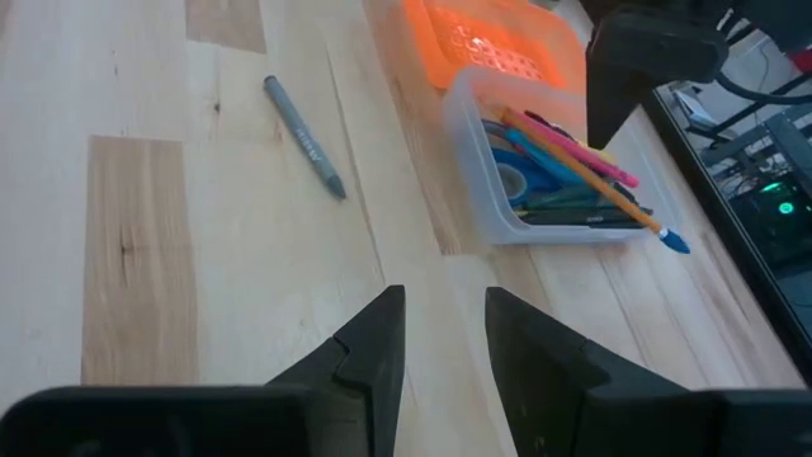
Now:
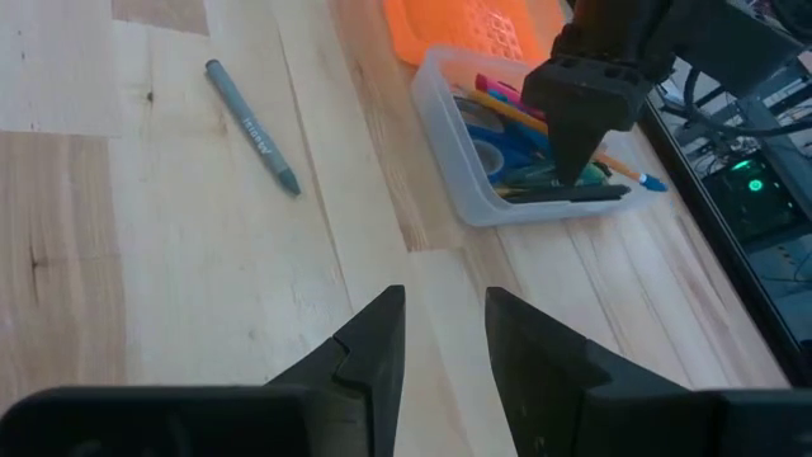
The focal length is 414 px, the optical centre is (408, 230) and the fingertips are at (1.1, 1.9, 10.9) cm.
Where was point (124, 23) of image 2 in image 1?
[196, 43]
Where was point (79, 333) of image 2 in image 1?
[159, 313]
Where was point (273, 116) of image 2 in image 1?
[322, 126]
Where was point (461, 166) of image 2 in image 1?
[483, 187]
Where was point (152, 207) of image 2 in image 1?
[219, 205]
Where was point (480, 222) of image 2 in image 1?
[499, 240]
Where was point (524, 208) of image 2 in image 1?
[543, 230]
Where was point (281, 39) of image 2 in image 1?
[328, 58]
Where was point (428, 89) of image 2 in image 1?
[457, 110]
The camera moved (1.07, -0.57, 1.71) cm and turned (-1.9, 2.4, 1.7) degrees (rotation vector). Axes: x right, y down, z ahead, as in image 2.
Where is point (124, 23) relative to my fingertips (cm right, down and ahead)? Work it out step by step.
Same point in image 1: (196, 43)
Lens distortion: small
Without the rotation = (196, 43) rotated by (1.9, -2.4, -1.7) degrees = (164, 29)
Disparity in x = 164 - 124 = 40 px
Pixels from centre = 164 - 408 = -244 px
Depth = (focal length · move right - pixels from centre · move ahead) / disparity = (414 · 1.07 - (-244) · 1.71) / 40 = (442.98 - (-417.24)) / 40 = 860.22 / 40 = 21.5 cm
Right of the camera ≈ -14.9 cm
Down from the camera ≈ -10.9 cm
From the fingertips = (right, down, depth) - fingertips = (-14.9, -10.9, 21.5) - (1.1, 1.9, 10.9) = (-16.0, -12.8, 10.6) cm
Between the fingers? no
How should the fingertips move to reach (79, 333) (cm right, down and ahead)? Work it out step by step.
Same point in image 1: (159, 313)
Lens distortion: small
Without the rotation = (159, 313) rotated by (1.9, -2.4, -1.7) degrees = (139, 309)
Disparity in x = 139 - 79 = 60 px
Pixels from centre = 139 - 408 = -269 px
Depth = (focal length · move right - pixels from centre · move ahead) / disparity = (414 · 1.07 - (-269) · 1.71) / 60 = (442.98 - (-459.99)) / 60 = 902.97 / 60 = 15.0 cm
Right of the camera ≈ -12.1 cm
Down from the camera ≈ 3.8 cm
From the fingertips = (right, down, depth) - fingertips = (-12.1, 3.8, 15.0) - (1.1, 1.9, 10.9) = (-13.2, 1.9, 4.1) cm
Between the fingers? no
